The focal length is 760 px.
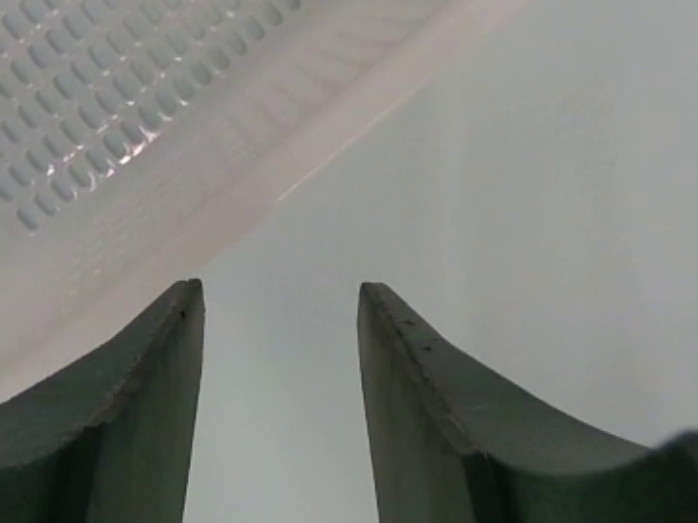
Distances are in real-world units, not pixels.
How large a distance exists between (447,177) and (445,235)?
25mm

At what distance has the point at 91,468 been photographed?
0.222ft

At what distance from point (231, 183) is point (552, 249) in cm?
17.3

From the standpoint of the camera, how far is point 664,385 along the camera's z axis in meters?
0.357

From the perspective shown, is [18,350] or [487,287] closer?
[18,350]

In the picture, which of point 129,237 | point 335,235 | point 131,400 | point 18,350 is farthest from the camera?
point 335,235

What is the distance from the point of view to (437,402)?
3.51 inches

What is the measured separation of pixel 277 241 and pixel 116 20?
0.114m

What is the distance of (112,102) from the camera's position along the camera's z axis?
30.3 cm

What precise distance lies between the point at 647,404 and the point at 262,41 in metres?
0.237

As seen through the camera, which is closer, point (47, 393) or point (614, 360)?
point (47, 393)

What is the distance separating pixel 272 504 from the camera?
0.344 meters

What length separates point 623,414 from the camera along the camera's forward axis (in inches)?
14.07

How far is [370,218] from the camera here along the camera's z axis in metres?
0.327

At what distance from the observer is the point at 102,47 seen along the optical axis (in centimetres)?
29.9

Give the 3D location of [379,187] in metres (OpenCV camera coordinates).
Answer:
(0.013, -0.032, 0.325)

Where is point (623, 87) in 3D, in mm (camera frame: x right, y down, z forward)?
(118, -76, 331)

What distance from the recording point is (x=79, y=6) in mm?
295

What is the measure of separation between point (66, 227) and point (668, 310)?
0.268 meters

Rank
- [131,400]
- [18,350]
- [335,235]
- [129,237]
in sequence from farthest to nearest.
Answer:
[335,235]
[129,237]
[18,350]
[131,400]

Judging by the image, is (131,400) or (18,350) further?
(18,350)

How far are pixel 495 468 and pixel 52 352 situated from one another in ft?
0.614

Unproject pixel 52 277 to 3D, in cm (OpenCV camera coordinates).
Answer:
(-12.4, 0.7, 30.7)
